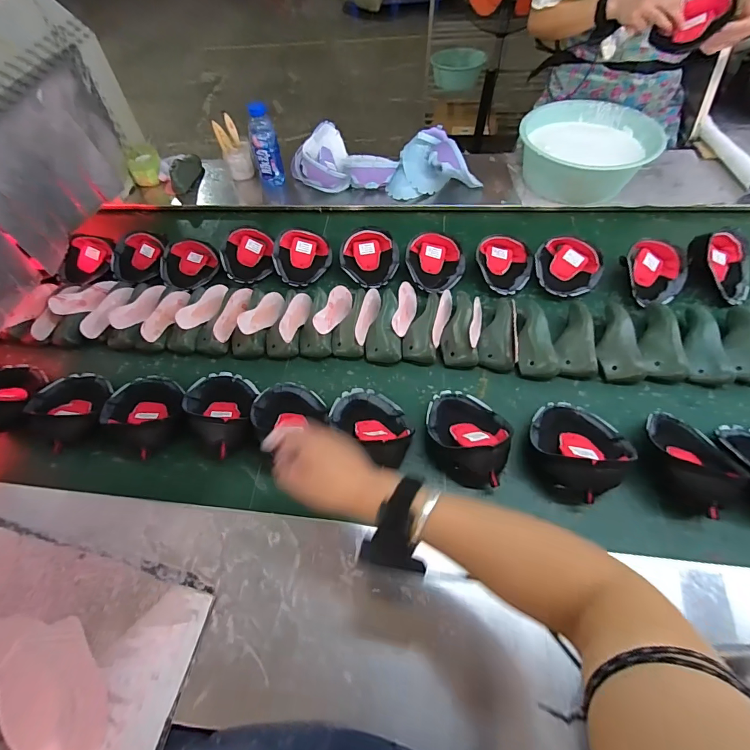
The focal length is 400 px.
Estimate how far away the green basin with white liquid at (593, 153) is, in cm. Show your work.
Edges: (518, 141), (668, 141)
Physical size ≈ 38.4 cm
Size in pixels = 668 − 518 = 150 px
Depth = focal length × physical size ÷ size in pixels = 400 × 38.4 ÷ 150 = 102.4 cm
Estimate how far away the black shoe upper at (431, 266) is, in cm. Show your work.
Edges: (435, 232), (435, 293)
Physical size ≈ 13.3 cm
Size in pixels = 293 − 232 = 61 px
Depth = focal length × physical size ÷ size in pixels = 400 × 13.3 ÷ 61 = 87.2 cm
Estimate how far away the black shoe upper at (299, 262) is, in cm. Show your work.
Edges: (301, 229), (301, 288)
Physical size ≈ 13.6 cm
Size in pixels = 288 − 229 = 59 px
Depth = focal length × physical size ÷ size in pixels = 400 × 13.6 ÷ 59 = 92.2 cm
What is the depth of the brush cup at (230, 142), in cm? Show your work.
Edges: (223, 113), (248, 180)
Physical size ≈ 20.6 cm
Size in pixels = √((248 − 223)² + (180 − 113)²) = 72 px
Depth = focal length × physical size ÷ size in pixels = 400 × 20.6 ÷ 72 = 114.4 cm
